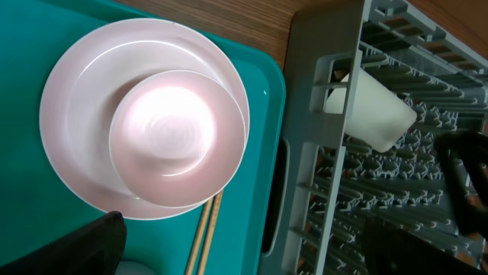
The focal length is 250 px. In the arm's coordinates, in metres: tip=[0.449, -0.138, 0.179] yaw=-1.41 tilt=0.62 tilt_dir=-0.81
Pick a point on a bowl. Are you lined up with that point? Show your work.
Bowl: pixel (177, 137)
Going straight down, the gripper lands at: (154, 153)
Offset right in the image ≈ 0.022 m
Offset up in the image ≈ 0.014 m
Image right, in the arm's axes = (cos(yaw), sin(yaw)) = (cos(-1.41), sin(-1.41)) = (0.160, -0.987)
Image up, in the arm's axes = (-sin(yaw), cos(yaw)) = (0.987, 0.160)
Move = offset right × image right + offset up × image up = 0.022 × (0.160, -0.987) + 0.014 × (0.987, 0.160) = (0.017, -0.019) m
New position = tip + move = (0.449, -0.138) + (0.017, -0.019) = (0.466, -0.157) m
Distance to move = √(0.017² + (-0.019)²) = 0.025 m
Lined up (within 0.02 m)? 0.025 ≥ 0.02, so no
